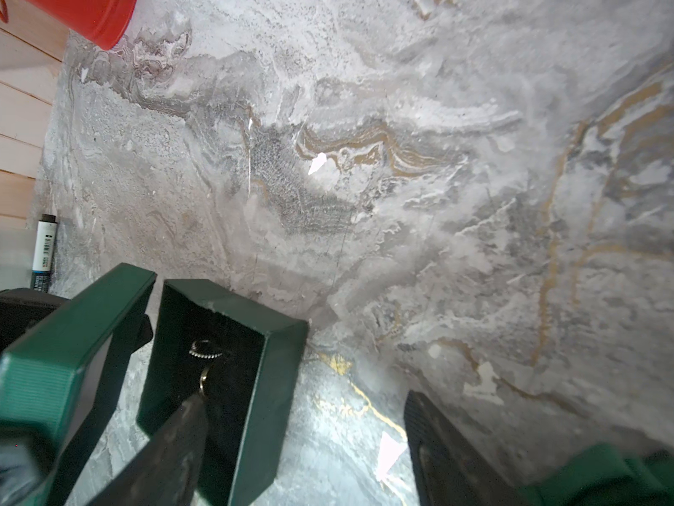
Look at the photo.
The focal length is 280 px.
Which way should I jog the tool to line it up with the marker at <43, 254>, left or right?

left

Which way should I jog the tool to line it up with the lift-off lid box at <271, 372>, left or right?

left

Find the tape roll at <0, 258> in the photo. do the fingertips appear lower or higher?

lower

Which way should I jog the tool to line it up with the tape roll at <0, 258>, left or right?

left

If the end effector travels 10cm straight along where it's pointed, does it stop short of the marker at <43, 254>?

yes

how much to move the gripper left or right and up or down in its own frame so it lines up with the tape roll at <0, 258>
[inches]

left by 14.6in, down by 2.8in

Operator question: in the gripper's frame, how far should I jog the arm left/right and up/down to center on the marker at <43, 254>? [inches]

left by 12.6in, down by 2.7in

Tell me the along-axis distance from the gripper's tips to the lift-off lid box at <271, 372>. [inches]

1.0in

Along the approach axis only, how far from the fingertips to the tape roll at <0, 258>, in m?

0.230m

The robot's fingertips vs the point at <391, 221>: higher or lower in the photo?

lower

